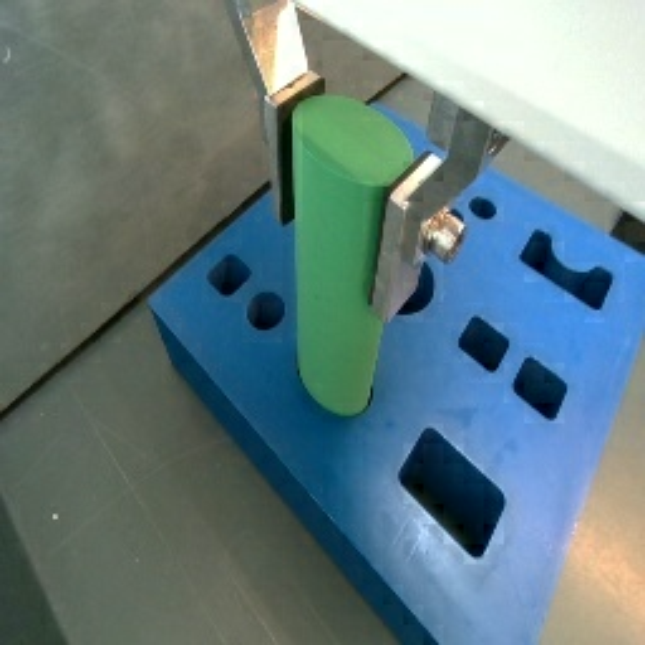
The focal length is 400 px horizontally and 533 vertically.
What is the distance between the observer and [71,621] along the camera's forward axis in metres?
0.203

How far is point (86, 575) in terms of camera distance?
0.213 metres

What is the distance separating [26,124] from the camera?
261 millimetres

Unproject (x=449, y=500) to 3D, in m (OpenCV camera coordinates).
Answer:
(0.075, 0.073, 0.218)

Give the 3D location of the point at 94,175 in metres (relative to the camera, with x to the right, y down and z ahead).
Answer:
(-0.159, -0.082, 0.283)

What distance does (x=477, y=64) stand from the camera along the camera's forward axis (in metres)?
0.071

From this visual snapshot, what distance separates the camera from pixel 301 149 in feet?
0.418

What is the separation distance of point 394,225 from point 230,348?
12.9 centimetres

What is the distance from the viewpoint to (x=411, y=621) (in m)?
0.164

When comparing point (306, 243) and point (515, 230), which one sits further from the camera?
point (515, 230)

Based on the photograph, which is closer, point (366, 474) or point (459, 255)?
point (366, 474)

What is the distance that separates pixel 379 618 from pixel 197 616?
94 mm

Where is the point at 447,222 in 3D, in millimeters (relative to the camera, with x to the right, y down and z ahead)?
(40, -23, 119)

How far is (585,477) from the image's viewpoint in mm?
184

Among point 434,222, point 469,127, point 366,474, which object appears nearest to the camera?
point 469,127

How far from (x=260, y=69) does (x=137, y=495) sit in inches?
7.67

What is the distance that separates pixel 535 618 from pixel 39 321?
0.310 m

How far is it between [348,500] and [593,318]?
0.168 metres

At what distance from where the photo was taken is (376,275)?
5.57 inches

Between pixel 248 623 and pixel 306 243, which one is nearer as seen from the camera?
pixel 306 243

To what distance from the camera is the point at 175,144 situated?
315mm

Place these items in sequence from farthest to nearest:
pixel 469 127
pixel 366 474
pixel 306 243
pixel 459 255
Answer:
pixel 459 255
pixel 366 474
pixel 306 243
pixel 469 127

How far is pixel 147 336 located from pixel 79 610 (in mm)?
136
